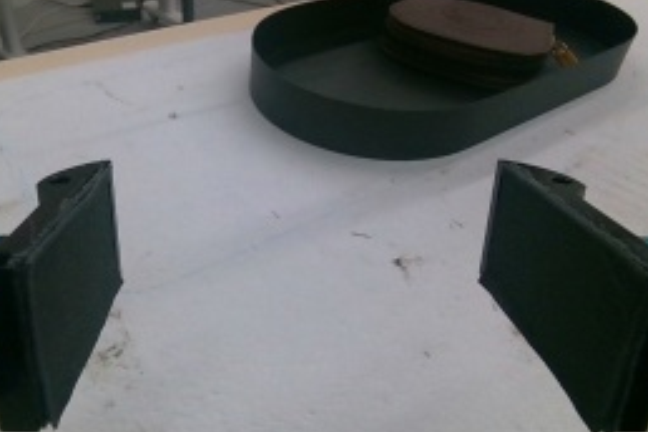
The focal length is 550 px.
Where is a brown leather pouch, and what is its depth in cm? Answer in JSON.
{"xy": [473, 43], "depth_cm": 33.6}
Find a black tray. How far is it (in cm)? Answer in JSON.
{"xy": [428, 121], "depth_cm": 27.2}
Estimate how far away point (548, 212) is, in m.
0.088
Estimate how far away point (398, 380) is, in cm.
18.2
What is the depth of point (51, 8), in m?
2.157
